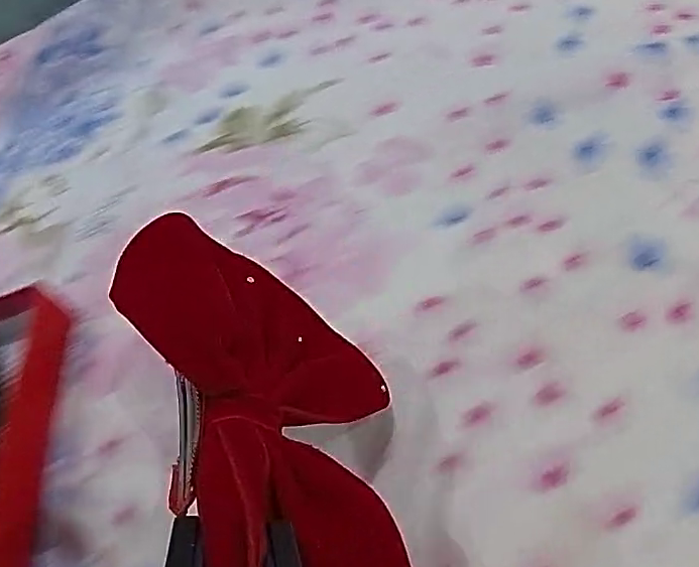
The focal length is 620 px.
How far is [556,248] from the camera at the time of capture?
0.686ft

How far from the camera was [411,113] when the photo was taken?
0.28 metres

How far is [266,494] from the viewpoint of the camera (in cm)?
11.9

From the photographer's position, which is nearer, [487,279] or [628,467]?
[628,467]

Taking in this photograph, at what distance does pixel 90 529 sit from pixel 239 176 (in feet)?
0.57

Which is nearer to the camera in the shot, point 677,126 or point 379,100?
point 677,126

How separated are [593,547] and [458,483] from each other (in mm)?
45

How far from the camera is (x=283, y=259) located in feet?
0.83

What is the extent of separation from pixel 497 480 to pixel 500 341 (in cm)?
4.8

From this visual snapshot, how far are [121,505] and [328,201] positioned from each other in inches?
5.98

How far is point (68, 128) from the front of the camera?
1.251ft

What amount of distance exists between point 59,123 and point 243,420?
0.34 metres

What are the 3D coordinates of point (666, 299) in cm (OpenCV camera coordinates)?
(10.0, 0.2, 17.7)

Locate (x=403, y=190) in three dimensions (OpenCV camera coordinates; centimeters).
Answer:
(2.4, -3.9, 26.0)

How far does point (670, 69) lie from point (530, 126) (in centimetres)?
6.8

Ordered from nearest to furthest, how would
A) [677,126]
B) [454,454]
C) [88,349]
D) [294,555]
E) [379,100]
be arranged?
1. [294,555]
2. [454,454]
3. [677,126]
4. [88,349]
5. [379,100]

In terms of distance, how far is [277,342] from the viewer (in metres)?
0.16

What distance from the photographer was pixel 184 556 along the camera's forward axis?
3.93 inches

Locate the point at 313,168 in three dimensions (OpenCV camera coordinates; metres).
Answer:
(-0.016, -0.053, 0.284)

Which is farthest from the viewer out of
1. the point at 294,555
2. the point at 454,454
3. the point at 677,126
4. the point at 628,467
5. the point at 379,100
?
the point at 379,100

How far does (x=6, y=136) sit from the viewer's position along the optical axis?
1.360ft

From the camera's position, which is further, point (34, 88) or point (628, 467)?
point (34, 88)

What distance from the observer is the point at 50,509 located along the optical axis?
218 mm
